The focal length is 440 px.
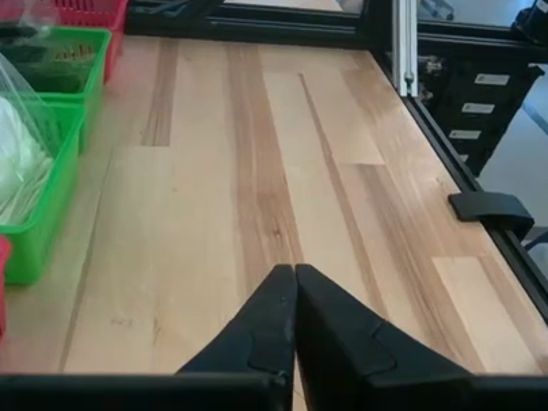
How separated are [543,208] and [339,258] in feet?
6.007

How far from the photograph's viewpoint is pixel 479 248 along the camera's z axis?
309 mm

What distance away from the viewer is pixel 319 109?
1.395 ft

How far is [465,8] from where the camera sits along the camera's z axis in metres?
3.412

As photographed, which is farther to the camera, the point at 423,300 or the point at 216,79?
the point at 216,79

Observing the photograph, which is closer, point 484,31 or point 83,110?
point 83,110

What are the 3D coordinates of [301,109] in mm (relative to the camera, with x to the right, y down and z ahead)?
(26, -92, 421)

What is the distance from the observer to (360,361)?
0.061 metres

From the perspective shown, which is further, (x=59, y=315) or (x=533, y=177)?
(x=533, y=177)

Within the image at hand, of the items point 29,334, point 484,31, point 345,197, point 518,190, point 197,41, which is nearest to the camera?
point 29,334

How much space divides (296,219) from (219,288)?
0.262 feet

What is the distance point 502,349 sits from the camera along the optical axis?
9.87 inches

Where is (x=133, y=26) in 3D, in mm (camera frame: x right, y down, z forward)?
(-160, -204, 493)

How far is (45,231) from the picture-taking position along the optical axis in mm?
227

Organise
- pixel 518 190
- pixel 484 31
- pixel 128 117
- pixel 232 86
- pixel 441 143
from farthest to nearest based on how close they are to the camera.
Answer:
pixel 518 190 > pixel 484 31 > pixel 232 86 > pixel 441 143 > pixel 128 117

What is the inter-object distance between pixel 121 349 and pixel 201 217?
104 millimetres

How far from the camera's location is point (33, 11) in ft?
1.159

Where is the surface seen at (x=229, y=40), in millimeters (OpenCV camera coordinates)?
(-52, -195, 516)

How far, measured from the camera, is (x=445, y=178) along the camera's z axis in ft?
1.203

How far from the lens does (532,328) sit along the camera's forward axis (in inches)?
10.40

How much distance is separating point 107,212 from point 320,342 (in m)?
0.243

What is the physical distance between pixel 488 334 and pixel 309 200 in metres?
0.143

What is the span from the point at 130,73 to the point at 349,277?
0.301 m
